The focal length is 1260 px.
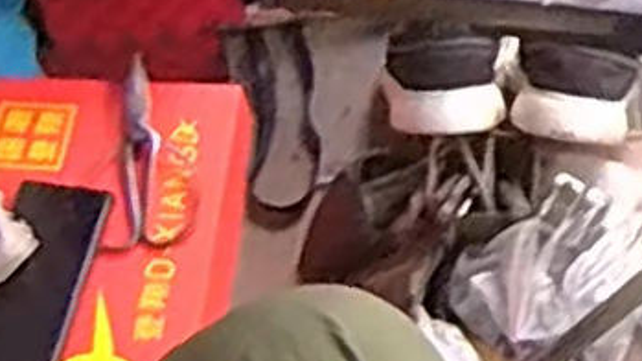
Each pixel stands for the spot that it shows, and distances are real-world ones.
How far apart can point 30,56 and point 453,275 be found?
36.7cm

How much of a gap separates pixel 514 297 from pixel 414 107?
16.3cm

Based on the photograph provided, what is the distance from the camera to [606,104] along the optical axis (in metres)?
0.875

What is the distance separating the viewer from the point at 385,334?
51.4cm

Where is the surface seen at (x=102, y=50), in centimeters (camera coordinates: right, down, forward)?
(-17.0, -10.1, 97.4)

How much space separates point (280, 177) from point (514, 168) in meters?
0.199

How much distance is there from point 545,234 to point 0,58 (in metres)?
0.427

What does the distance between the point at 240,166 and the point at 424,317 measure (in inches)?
6.87

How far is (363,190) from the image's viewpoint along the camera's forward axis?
2.982 ft

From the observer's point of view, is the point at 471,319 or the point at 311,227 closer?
the point at 471,319

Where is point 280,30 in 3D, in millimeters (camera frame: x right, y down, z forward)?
(-35, -128, 1071)

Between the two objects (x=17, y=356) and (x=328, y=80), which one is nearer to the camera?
(x=17, y=356)

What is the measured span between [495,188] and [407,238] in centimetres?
7.2

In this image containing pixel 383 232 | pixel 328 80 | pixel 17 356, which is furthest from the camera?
pixel 328 80

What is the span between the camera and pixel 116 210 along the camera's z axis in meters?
0.860

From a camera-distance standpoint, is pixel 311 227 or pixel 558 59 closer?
pixel 558 59

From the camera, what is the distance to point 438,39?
897 millimetres

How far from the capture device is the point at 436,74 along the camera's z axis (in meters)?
0.906

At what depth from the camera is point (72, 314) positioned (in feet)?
2.705

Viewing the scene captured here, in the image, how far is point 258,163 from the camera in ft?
3.305

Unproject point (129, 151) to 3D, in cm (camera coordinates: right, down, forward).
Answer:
(-13.5, -2.0, 88.4)

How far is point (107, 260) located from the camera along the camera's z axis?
843 millimetres

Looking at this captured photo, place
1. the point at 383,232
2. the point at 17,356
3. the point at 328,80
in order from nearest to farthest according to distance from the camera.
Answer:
1. the point at 17,356
2. the point at 383,232
3. the point at 328,80
